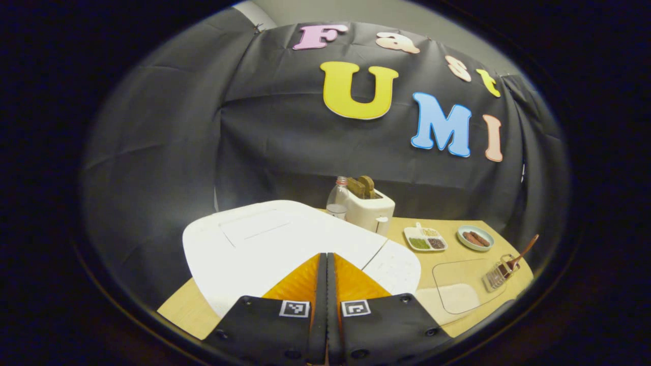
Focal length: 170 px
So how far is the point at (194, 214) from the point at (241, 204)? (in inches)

As the crow flies, the point at (194, 214) to the point at (241, 204) is 11.0 in.

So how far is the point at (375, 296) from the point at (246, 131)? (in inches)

As the crow flies, the point at (375, 296) to the point at (246, 131) is 32.3 in.

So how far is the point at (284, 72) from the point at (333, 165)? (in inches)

As the crow flies, the point at (284, 72) to the point at (333, 165) is 23.1 in.

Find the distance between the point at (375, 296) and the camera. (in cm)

The estimated depth of the point at (375, 296) from the camera is 7.2 cm.

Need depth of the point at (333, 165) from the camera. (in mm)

The point at (333, 165) lies at roughly 680 mm from the camera.

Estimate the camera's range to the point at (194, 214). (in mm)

Along the camera's viewing axis, the point at (194, 214) is 590 mm out.

